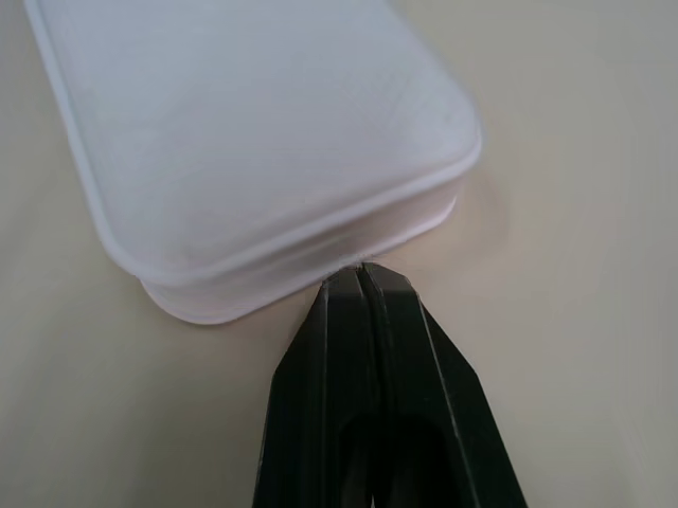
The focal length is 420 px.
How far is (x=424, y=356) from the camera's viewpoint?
0.06 m

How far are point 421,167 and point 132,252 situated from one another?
64mm

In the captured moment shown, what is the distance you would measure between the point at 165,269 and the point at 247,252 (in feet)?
0.05

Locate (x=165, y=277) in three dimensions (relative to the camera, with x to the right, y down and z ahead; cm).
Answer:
(-3.1, 0.5, 7.8)

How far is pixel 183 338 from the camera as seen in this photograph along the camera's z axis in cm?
9.4

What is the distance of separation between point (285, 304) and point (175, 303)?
2.4 cm

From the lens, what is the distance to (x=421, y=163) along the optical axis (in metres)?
0.10

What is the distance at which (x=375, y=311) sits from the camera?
6.9cm

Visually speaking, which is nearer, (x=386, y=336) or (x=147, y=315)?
(x=386, y=336)

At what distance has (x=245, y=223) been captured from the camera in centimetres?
8.6

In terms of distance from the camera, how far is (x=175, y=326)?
95 millimetres

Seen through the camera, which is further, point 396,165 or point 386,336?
point 396,165

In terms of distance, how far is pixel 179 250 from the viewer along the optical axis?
8.1 centimetres

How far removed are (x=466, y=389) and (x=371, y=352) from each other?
0.01 m

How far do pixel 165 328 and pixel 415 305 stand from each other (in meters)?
0.06

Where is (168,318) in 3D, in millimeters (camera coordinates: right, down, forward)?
(-38, 15, 96)

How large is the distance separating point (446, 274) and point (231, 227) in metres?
0.05

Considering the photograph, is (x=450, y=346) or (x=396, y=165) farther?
(x=396, y=165)

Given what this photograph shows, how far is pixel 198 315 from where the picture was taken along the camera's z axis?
9.2cm

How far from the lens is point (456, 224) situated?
10.6 cm

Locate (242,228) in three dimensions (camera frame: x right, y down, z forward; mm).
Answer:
(-18, -5, 85)
